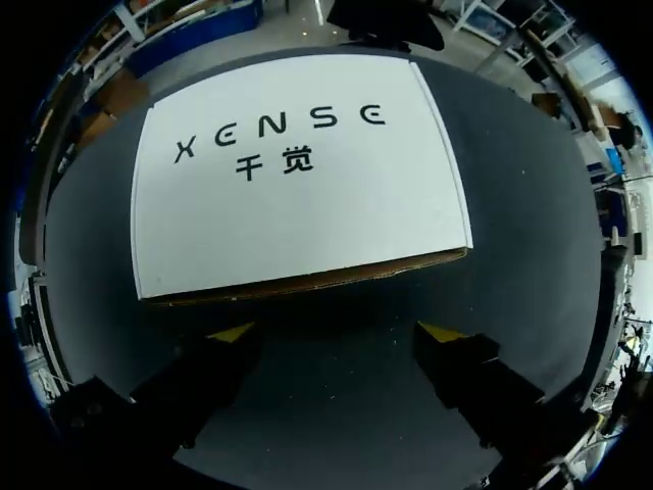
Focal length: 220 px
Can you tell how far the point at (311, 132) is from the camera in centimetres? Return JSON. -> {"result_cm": 10.4}
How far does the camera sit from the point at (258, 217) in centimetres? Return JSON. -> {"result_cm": 10.3}
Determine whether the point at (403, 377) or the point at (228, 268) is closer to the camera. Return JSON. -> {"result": "point at (228, 268)"}
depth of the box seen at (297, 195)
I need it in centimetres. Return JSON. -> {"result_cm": 10.4}
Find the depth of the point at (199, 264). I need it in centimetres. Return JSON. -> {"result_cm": 9.8}
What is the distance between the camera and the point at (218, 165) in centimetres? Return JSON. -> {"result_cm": 10.0}
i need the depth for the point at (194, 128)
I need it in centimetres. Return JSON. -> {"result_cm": 9.9}
